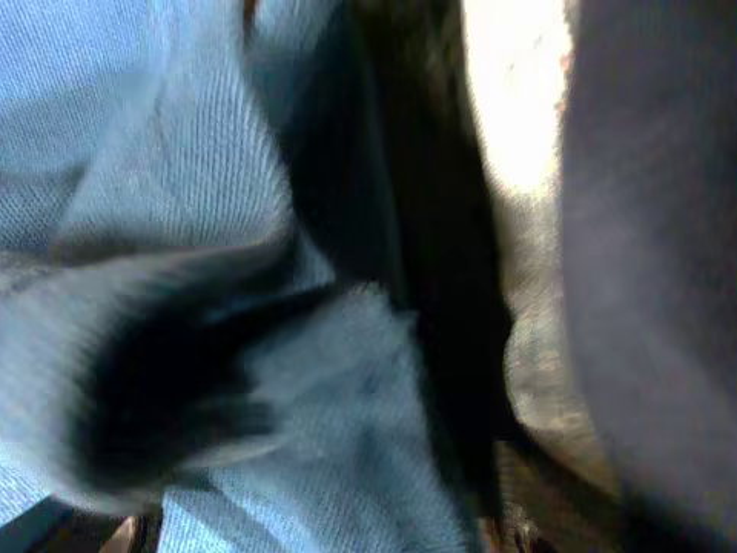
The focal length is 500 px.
What is the depth value of the surface at x=154, y=516? I need it in centimeters. Answer in a sentence.
Answer:
From where the picture was taken, the surface at x=154, y=516 is about 8.8 cm away.
By how much does the camera's distance to the surface at x=3, y=62 exceed its distance to the surface at x=550, y=455? I need it in centimeters. Answer in a sentence.
Answer:
Seen from the camera, the surface at x=3, y=62 lies further off than the surface at x=550, y=455 by about 2.7 cm.
What is the true 3D distance from the surface at x=406, y=238 to the surface at x=412, y=248? I need it in centimeters. Answer in a sentence.
Answer:
A string stretched from the surface at x=406, y=238 to the surface at x=412, y=248 would measure 0.2 cm.
Estimate depth: the surface at x=17, y=83. I need it in centimeters. Answer in a sentence.
Answer:
From the lens, the surface at x=17, y=83 is about 11.0 cm away.
Based on this photo, what's the distance between the surface at x=89, y=143 and the surface at x=17, y=83? I need it in centimeters. Answer in a sentence.
Answer:
The segment joining the surface at x=89, y=143 and the surface at x=17, y=83 has a length of 2.5 cm.
How far does the surface at x=89, y=143 lie from the point of view of this shot? I need it in centimeters. Answer in a sentence.
Answer:
Relative to the camera, the surface at x=89, y=143 sits at a depth of 10.7 cm.
